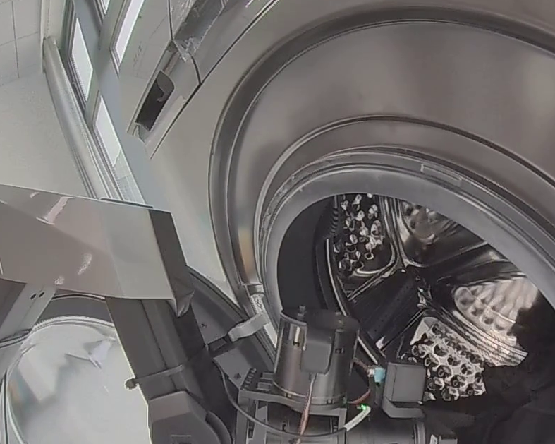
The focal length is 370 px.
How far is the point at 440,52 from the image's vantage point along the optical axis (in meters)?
0.133

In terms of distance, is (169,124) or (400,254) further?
(400,254)

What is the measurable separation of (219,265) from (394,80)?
305 millimetres

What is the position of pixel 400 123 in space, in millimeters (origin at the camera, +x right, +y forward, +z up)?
(55, 167, 48)

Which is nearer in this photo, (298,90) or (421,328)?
(298,90)

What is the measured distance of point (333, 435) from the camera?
0.671 feet

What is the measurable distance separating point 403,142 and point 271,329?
0.283 m

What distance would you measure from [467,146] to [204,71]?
0.653 ft

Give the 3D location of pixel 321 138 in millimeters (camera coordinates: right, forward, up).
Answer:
(24, 216, 48)

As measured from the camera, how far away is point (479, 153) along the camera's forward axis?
0.139 meters

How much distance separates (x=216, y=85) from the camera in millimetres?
268

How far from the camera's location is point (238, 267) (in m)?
0.392

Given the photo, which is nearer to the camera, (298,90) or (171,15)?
(298,90)

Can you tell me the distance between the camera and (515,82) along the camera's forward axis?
0.112 m

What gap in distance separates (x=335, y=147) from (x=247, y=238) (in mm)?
159

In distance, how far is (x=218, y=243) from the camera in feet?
1.290

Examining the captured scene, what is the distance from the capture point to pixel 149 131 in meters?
0.417

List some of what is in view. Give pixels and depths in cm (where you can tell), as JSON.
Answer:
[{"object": "round door", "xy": [49, 423]}, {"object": "drum", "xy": [410, 274], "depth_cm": 56.5}]
